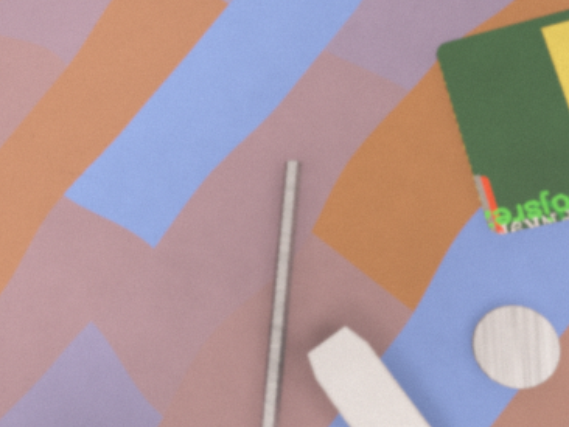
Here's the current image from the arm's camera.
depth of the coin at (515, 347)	147 millimeters.
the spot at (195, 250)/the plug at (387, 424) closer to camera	The plug at (387, 424).
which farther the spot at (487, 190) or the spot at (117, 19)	The spot at (117, 19).
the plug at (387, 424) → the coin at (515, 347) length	36 millimeters.
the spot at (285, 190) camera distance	160 millimeters.
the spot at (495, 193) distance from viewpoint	156 millimeters.
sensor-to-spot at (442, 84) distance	164 millimeters.
